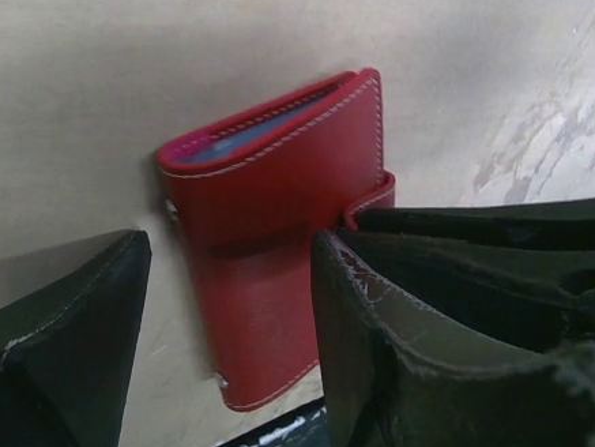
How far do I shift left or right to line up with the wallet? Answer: right by 1.6 centimeters
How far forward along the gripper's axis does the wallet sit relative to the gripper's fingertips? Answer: 1.4 centimeters
